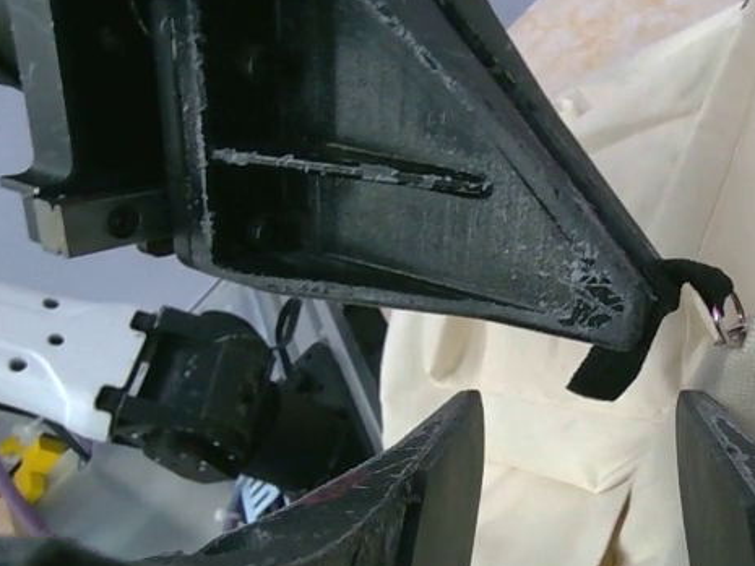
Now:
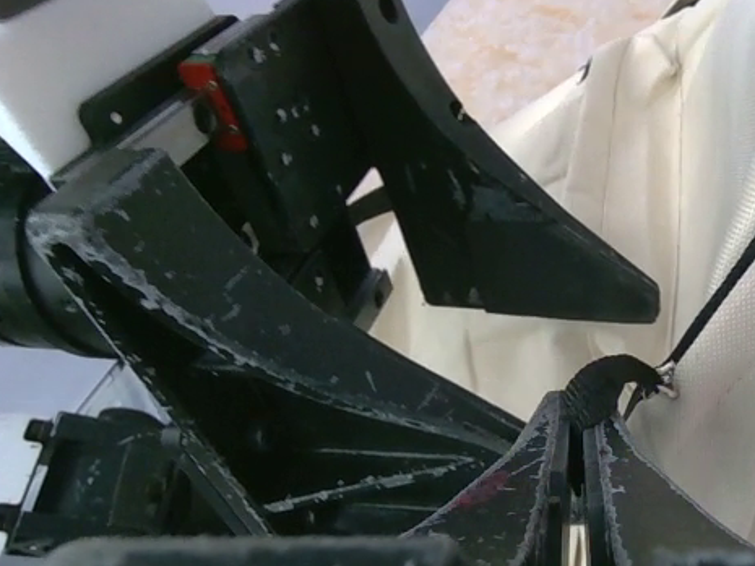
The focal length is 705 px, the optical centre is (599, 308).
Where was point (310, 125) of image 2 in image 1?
moved
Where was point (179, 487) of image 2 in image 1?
[269, 393]
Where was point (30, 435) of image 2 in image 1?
[135, 324]
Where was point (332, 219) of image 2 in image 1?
moved
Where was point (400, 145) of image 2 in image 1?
moved
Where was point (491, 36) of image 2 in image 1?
out of view
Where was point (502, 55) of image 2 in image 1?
out of view
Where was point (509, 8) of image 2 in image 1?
out of view
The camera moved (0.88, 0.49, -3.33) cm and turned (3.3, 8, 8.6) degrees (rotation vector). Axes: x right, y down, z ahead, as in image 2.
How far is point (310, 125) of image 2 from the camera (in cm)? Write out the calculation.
Match in image 1: it moved, so can't triangulate
Depth ~ 16.9 cm
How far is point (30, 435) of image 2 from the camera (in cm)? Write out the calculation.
Match in image 1: (135, 324)
Lens distortion: too large to triangulate
Depth ~ 37.2 cm
